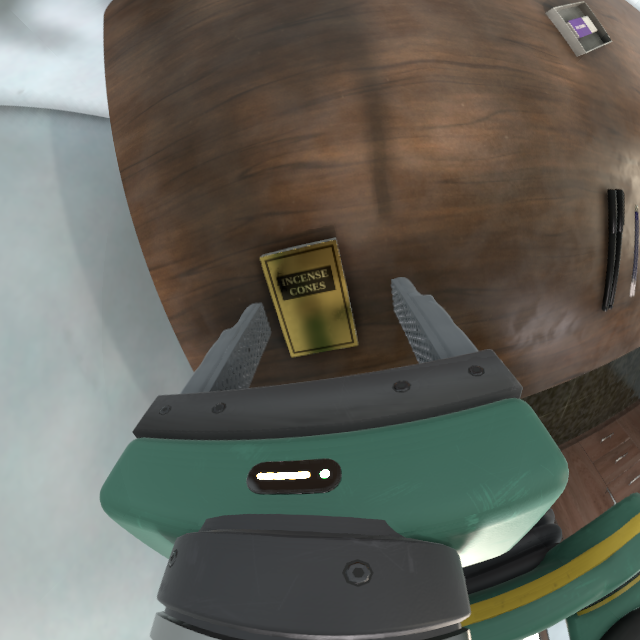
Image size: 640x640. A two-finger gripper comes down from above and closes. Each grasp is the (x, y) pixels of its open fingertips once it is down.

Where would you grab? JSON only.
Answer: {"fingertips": [[541, 20], [573, 30]]}

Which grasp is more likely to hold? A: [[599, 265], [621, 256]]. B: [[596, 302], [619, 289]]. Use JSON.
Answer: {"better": "A", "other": "off_balance"}

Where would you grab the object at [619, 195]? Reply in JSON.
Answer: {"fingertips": [[598, 241], [624, 236]]}

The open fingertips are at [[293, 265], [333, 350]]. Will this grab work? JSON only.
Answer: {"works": false, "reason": "finger_hits_object"}

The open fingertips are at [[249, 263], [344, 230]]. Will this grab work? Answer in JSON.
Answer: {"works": false, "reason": "off_balance"}

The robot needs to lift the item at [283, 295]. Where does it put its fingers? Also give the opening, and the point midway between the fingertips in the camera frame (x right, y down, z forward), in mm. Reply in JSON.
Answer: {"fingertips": [[265, 309], [360, 290]], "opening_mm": 85, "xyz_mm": [-7, -17, 237]}

